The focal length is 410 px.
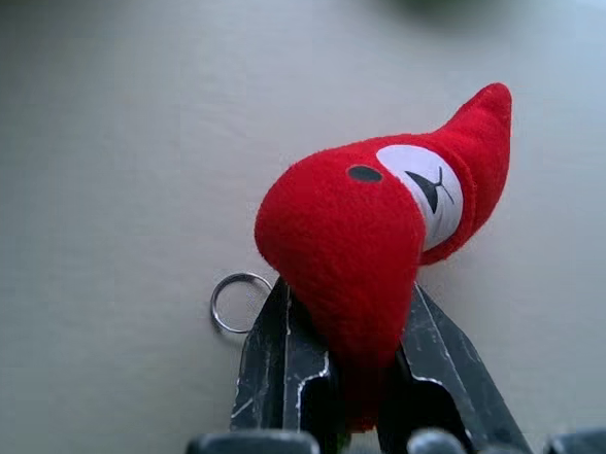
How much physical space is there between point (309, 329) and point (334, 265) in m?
0.01

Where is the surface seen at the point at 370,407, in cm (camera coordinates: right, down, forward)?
(1.1, 3.0, 6.7)

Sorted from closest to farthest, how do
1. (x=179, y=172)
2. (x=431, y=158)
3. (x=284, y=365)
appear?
1. (x=284, y=365)
2. (x=431, y=158)
3. (x=179, y=172)

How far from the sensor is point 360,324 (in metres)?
0.06

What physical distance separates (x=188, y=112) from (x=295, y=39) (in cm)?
5.6

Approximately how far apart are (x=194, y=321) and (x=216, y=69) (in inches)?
3.87

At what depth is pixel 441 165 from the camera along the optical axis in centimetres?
9.7

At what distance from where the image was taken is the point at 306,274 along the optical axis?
63mm

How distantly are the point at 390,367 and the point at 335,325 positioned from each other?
1.1cm

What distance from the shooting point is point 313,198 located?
0.214 ft

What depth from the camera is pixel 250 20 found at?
167 mm

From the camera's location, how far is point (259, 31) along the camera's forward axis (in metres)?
0.17

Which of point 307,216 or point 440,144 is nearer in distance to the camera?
point 307,216

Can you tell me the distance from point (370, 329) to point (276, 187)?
2.9 cm

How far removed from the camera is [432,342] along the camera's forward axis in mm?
64

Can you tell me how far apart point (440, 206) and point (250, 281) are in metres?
0.06

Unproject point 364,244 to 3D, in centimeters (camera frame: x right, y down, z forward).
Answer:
(0.9, 0.3, 6.1)

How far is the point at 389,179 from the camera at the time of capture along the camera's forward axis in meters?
0.07

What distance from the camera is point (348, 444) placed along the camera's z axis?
0.221 ft

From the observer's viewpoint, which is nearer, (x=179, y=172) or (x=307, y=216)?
(x=307, y=216)

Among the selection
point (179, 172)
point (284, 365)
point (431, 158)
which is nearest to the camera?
point (284, 365)

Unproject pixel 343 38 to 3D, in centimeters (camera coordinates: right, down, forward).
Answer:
(1.7, -8.0, 17.1)
